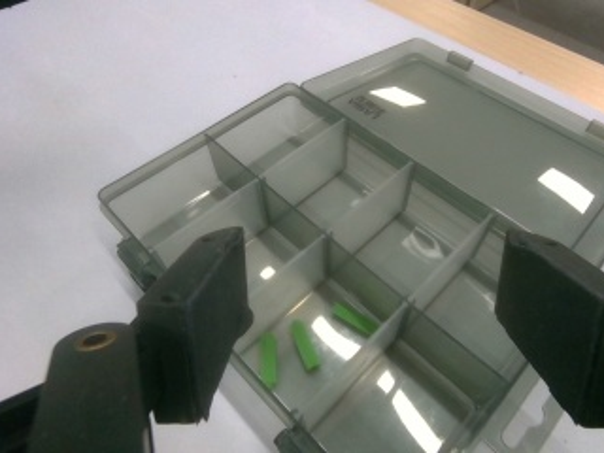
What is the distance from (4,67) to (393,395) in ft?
1.255

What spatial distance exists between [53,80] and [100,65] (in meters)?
0.036

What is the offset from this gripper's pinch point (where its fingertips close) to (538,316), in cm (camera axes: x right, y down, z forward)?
(3.1, 1.0, -3.0)

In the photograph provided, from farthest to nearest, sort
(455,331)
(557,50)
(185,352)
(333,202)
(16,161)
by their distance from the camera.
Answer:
1. (557,50)
2. (16,161)
3. (333,202)
4. (455,331)
5. (185,352)

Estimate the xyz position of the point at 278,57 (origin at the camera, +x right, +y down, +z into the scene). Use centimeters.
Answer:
(-1.9, -14.0, 34.2)

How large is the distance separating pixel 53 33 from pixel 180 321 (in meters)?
0.408

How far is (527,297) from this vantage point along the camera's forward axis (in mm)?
85

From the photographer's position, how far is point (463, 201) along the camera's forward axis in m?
0.198

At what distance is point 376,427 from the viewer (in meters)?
0.177

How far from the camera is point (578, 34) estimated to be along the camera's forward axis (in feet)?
4.893

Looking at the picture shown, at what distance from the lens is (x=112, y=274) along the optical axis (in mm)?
232

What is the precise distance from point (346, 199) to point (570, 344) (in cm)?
18.5

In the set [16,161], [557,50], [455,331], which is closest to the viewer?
[455,331]

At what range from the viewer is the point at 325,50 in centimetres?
34.6

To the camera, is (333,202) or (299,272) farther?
(333,202)

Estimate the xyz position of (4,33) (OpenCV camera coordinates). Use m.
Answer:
(-0.256, -0.167, 0.375)

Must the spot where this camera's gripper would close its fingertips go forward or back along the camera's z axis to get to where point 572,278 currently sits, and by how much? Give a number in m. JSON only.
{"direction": "back", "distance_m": 0.040}

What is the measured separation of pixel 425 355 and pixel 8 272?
22.6cm

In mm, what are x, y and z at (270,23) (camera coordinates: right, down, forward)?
(-27, -183, 372)

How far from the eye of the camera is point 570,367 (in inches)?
2.78

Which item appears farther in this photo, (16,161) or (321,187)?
(16,161)

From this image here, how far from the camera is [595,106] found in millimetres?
319

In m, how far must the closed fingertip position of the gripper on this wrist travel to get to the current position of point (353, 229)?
0.096

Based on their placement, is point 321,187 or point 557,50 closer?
point 321,187

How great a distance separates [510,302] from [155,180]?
0.188 m

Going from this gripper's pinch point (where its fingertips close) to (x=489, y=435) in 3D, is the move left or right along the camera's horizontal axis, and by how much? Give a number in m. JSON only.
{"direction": "right", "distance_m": 0.048}

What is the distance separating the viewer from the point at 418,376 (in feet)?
0.615
